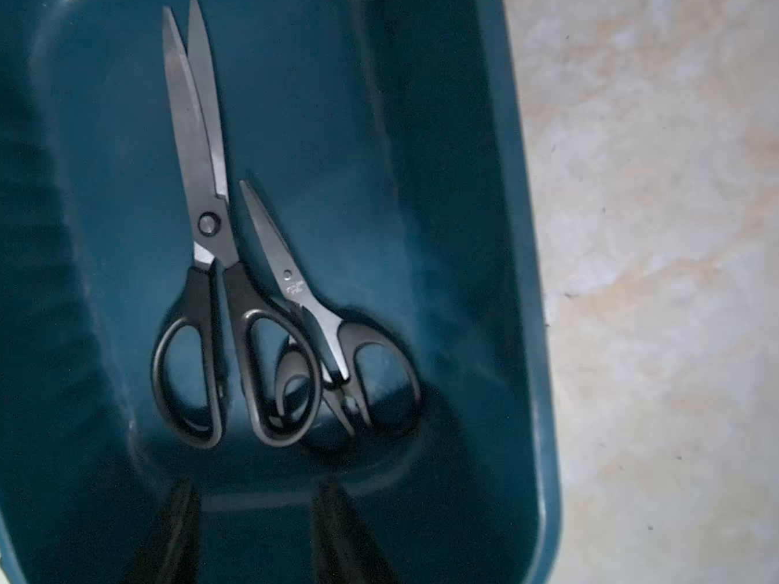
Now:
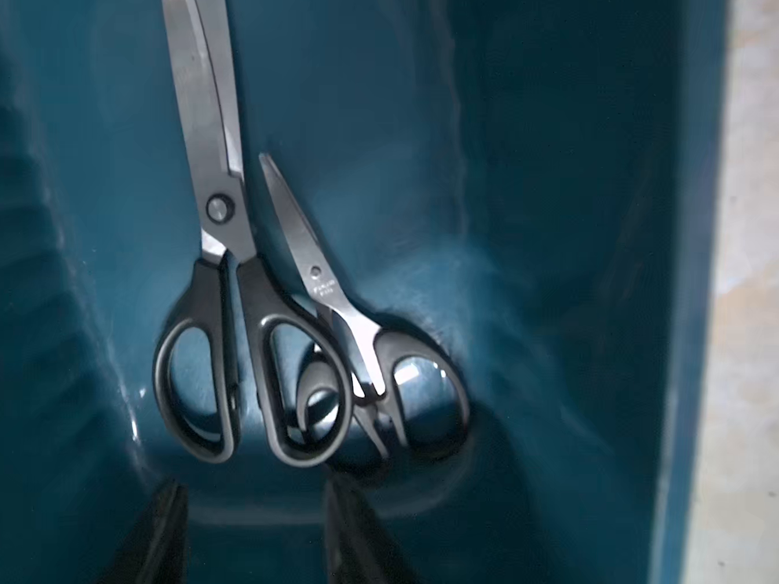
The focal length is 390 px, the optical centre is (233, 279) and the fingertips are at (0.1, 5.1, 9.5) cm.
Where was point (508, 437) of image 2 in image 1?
[452, 414]
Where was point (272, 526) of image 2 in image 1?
[257, 508]
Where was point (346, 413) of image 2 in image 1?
[316, 396]
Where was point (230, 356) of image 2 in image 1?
[218, 350]
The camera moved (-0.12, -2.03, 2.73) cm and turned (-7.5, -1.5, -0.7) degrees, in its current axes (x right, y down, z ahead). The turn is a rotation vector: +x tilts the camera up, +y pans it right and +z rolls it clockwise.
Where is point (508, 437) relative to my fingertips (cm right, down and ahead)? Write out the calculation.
Match in image 1: (452, 414)
Lens distortion: small
With the camera's turn undone = (452, 414) rotated by (7.5, 1.5, 0.7) degrees = (456, 363)
Shift in y = 363 − 437 = -74 px
Pixels from centre = 363 − 279 = 84 px
Depth = (focal length × move down − pixels from centre × move ahead) ÷ shift = (390 × (-2.03) − 84 × 2.73) ÷ (-74) = (-791.7 − 229.32) ÷ (-74) = -1021.02 ÷ (-74) = 13.8 cm
Right of the camera ≈ 9.7 cm
Down from the camera ≈ 5.3 cm
From the fingertips = (right, down, depth) − fingertips = (9.7, 5.3, 13.8) − (0.1, 5.1, 9.5) = (9.6, 0.2, 4.3) cm
If I closed now, would that point be between the fingertips? no
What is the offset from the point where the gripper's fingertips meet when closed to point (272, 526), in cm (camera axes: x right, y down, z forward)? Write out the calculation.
Match in image 1: (257, 508)
Lens distortion: small
With the camera's turn undone = (257, 508) rotated by (7.5, 1.5, 0.7) degrees = (263, 445)
Shift in y = 445 − 526 = -81 px
Pixels from centre = 445 − 279 = 166 px
Depth = (focal length × move down − pixels from centre × move ahead) ÷ shift = (390 × (-2.03) − 166 × 2.73) ÷ (-81) = (-791.7 − 453.18) ÷ (-81) = -1244.88 ÷ (-81) = 15.4 cm
Right of the camera ≈ 1.5 cm
Down from the camera ≈ 9.2 cm
From the fingertips = (right, down, depth) − fingertips = (1.5, 9.2, 15.4) − (0.1, 5.1, 9.5) = (1.4, 4.1, 5.9) cm
If I closed now, would that point be between the fingertips? no
